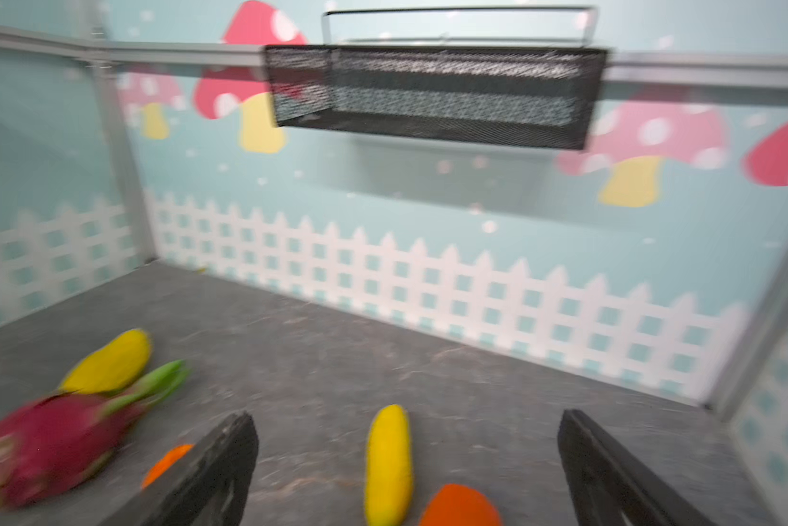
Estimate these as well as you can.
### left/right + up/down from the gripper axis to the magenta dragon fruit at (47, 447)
left by 34.0 cm, down by 20.7 cm

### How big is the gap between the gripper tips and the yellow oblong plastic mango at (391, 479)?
~27.3 cm

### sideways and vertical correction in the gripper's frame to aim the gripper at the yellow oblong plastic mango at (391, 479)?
left by 1.3 cm, down by 24.3 cm

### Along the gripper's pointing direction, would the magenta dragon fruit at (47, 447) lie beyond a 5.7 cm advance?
yep

